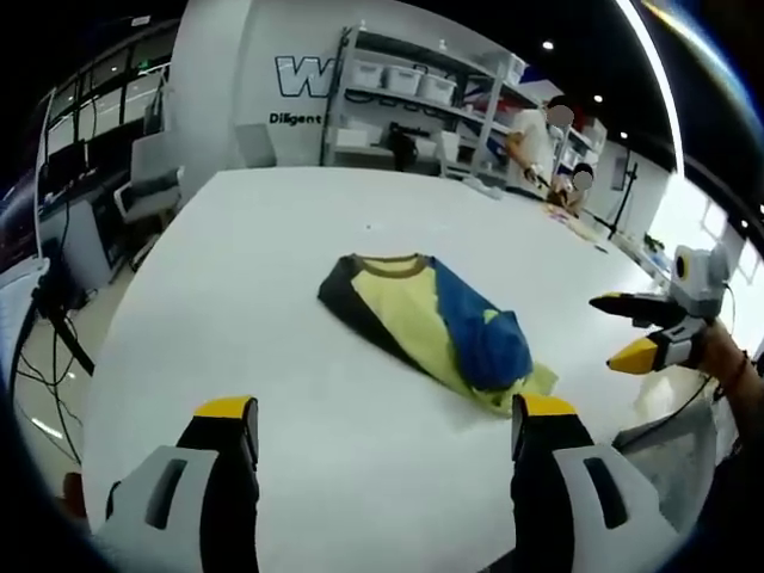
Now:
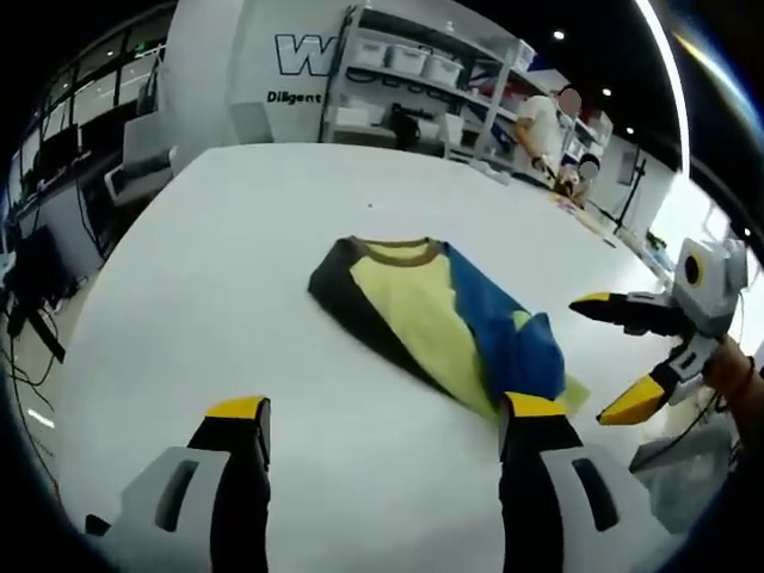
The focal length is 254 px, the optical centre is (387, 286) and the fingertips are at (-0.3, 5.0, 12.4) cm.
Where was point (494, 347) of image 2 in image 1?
[466, 339]
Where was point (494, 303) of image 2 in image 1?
[469, 304]
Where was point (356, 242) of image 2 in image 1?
[355, 259]
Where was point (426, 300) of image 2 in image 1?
[414, 304]
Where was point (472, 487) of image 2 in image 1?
[454, 468]
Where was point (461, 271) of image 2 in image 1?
[444, 280]
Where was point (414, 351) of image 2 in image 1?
[405, 347]
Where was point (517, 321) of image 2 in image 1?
[486, 318]
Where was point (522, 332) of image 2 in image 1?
[488, 325]
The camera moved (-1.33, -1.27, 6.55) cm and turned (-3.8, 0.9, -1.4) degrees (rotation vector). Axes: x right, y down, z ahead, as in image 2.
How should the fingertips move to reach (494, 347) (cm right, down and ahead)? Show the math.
Match in image 1: (466, 339)
Lens distortion: too large to triangulate
Depth ≈ 20.8 cm
Right of the camera ≈ 9.6 cm
Down from the camera ≈ 5.5 cm
Offset = (right, down, depth) - fingertips = (9.6, 5.5, 20.8) - (-0.3, 5.0, 12.4) = (9.9, 0.5, 8.4) cm
Between the fingers? no
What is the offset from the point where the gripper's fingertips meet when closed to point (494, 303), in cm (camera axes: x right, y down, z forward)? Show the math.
Match in image 1: (469, 304)
Lens distortion: too large to triangulate
Depth ≈ 28.7 cm
Right of the camera ≈ 13.0 cm
Down from the camera ≈ 2.1 cm
Offset = (right, down, depth) - fingertips = (13.0, 2.1, 28.7) - (-0.3, 5.0, 12.4) = (13.3, -2.9, 16.3) cm
Between the fingers? no
